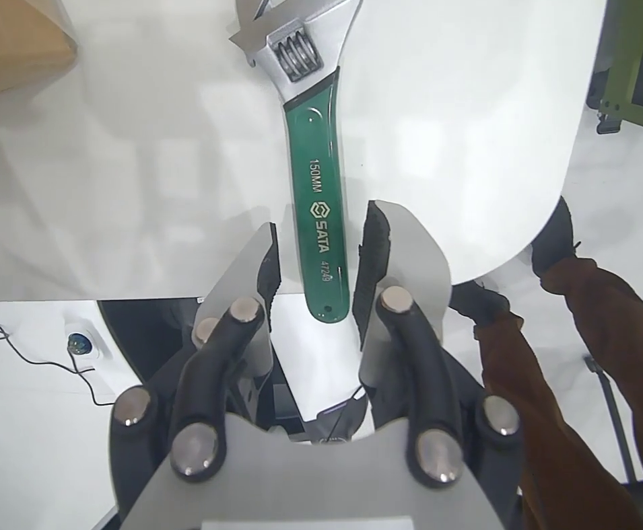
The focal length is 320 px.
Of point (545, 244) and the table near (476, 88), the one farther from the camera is point (545, 244).
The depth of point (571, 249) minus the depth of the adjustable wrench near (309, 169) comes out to sixty-four centimetres.
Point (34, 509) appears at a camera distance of two hundred three centimetres.
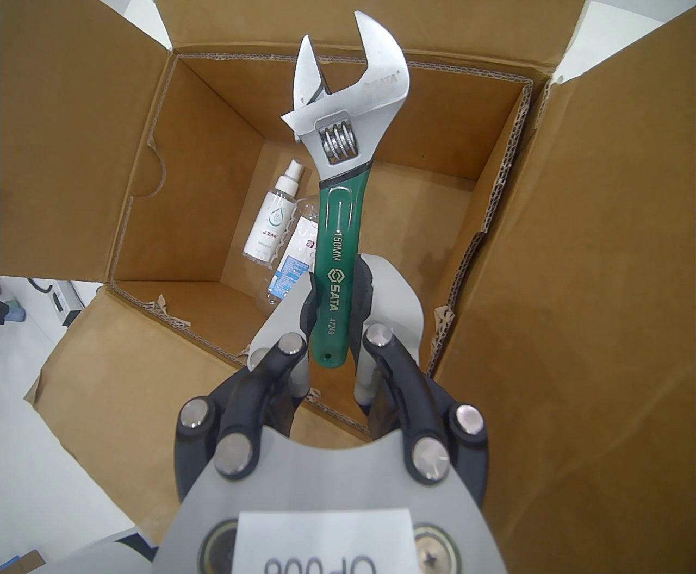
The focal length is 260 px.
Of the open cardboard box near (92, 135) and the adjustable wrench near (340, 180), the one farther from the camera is the open cardboard box.
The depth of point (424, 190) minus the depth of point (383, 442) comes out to twenty-four centimetres.
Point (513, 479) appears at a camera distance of nine centimetres.
